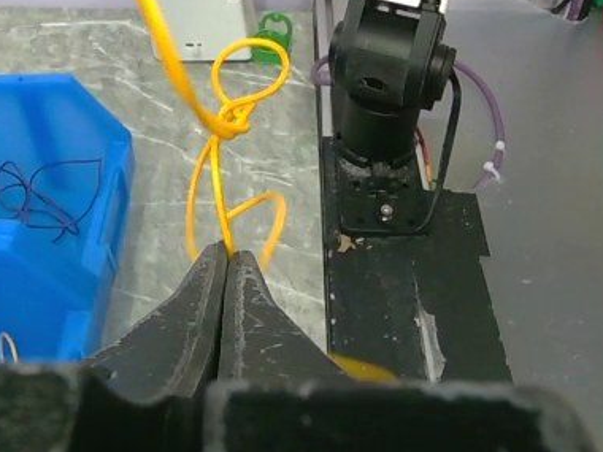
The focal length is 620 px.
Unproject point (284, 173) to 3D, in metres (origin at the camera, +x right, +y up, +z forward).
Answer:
(-0.015, 0.046, 0.536)

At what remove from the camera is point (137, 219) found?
492mm

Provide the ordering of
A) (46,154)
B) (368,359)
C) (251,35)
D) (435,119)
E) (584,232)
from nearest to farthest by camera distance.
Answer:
(368,359) → (46,154) → (584,232) → (435,119) → (251,35)

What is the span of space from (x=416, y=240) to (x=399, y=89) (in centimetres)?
12.0

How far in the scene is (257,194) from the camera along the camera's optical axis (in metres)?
0.518

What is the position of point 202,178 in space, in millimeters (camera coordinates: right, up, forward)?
(-85, 41, 527)

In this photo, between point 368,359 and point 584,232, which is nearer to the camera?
point 368,359

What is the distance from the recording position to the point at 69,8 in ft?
2.296

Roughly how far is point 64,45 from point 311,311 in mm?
421

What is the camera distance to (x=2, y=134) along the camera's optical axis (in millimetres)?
453

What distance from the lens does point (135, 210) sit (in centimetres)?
49.8

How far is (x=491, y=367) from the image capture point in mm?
421

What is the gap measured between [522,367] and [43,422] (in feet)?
1.407

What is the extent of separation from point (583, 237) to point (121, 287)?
14.03 inches

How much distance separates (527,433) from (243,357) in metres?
0.054

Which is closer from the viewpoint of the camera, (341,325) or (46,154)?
(341,325)

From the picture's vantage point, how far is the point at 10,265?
1.095 feet

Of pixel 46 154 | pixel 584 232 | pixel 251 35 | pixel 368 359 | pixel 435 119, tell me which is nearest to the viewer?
pixel 368 359

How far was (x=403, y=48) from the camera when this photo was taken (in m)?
0.424

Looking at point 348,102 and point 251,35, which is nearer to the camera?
point 348,102

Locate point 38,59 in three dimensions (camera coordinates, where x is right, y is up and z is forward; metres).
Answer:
(-0.278, 0.176, 0.629)

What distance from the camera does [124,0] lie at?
73.4 centimetres

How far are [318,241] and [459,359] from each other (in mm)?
135
